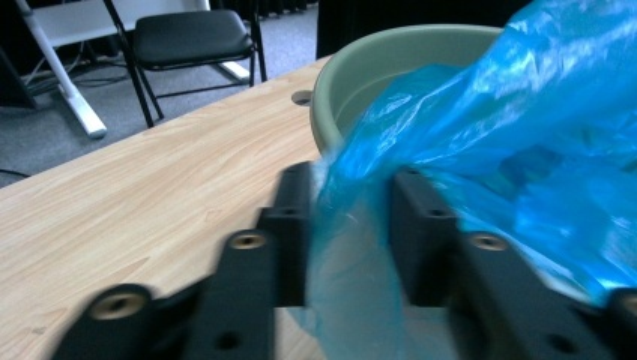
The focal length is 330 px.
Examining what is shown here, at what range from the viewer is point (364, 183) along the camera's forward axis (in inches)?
3.95

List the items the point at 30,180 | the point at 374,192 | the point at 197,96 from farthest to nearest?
the point at 197,96
the point at 30,180
the point at 374,192

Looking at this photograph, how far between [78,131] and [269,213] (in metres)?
1.67

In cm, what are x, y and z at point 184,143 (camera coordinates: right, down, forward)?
(-17.7, -4.9, 43.2)

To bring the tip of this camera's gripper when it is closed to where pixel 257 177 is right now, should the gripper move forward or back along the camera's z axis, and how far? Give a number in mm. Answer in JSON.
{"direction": "forward", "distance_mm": 280}

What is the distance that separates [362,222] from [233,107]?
438mm

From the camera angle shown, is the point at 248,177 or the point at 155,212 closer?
the point at 155,212

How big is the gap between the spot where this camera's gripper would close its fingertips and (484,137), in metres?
0.06

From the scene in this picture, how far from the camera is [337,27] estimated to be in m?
1.50

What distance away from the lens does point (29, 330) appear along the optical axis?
0.853 feet

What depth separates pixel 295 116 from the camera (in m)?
0.49

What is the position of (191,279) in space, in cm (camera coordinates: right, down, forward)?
(-11.5, 9.2, 29.7)

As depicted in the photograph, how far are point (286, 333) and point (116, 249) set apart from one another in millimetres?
186

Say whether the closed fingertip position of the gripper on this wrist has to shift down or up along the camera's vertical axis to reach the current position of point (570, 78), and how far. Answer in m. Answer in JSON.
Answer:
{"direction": "up", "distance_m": 0.046}

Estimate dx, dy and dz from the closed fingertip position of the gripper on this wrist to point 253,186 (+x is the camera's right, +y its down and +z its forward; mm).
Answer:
(-85, 2, 269)

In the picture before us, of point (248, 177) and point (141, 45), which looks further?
point (141, 45)

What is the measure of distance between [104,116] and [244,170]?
4.624 ft

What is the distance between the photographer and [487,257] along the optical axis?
65 mm

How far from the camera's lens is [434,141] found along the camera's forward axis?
0.378 feet

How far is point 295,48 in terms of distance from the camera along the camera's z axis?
2031 mm

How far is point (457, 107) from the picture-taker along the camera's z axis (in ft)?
0.39

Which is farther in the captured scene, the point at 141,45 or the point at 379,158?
the point at 141,45

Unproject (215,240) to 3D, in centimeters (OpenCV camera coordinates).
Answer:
(-10.2, 6.2, 32.7)

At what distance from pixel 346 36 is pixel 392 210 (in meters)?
1.57

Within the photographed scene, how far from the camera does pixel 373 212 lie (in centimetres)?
10.1

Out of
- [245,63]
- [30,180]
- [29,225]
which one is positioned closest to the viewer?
[29,225]
